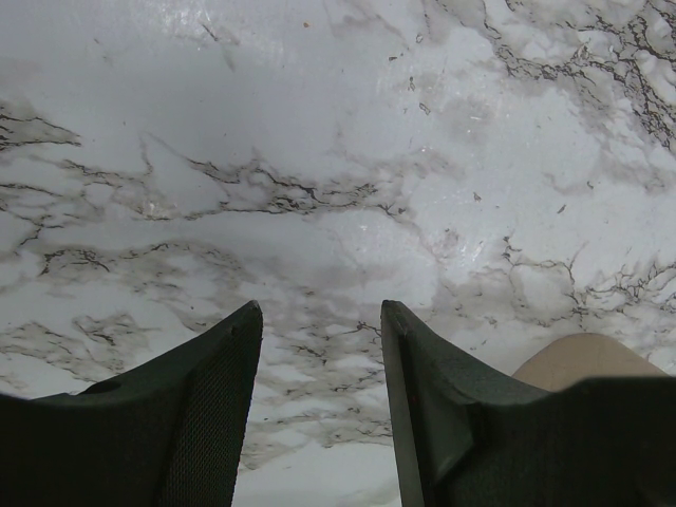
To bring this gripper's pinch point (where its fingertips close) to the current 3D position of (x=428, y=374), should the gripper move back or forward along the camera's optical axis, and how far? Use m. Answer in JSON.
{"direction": "back", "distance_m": 0.067}

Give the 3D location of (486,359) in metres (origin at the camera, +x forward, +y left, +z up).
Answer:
(0.258, -0.090, -0.063)

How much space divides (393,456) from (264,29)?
10.09 inches

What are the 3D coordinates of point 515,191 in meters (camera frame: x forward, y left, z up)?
(0.214, -0.090, 0.035)

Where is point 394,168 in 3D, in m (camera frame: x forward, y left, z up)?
(0.192, -0.024, 0.042)

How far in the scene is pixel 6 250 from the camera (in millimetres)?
164

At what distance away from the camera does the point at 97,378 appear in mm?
197

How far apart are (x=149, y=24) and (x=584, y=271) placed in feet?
0.842

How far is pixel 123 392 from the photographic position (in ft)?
0.232

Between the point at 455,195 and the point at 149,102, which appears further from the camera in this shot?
the point at 455,195

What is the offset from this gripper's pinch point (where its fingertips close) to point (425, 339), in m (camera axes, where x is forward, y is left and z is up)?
(-0.046, -0.028, -0.002)

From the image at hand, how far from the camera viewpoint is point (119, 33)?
0.145 metres

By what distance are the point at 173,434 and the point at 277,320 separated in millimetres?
141

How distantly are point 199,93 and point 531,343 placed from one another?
236 millimetres

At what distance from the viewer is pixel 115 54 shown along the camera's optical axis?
14.8 cm

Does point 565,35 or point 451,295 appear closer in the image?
point 565,35

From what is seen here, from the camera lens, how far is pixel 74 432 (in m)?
0.046

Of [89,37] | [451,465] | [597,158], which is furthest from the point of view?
[597,158]

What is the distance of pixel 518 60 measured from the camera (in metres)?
0.186

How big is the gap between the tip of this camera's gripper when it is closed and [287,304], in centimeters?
6.1

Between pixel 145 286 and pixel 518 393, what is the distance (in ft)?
0.544

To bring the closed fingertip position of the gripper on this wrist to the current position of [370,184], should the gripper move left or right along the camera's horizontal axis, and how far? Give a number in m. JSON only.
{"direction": "right", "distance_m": 0.020}

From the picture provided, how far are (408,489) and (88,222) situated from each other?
15.5 centimetres

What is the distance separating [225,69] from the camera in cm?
15.8

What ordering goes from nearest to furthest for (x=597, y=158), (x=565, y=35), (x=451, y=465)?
(x=451, y=465)
(x=565, y=35)
(x=597, y=158)

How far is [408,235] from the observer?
20.8 centimetres
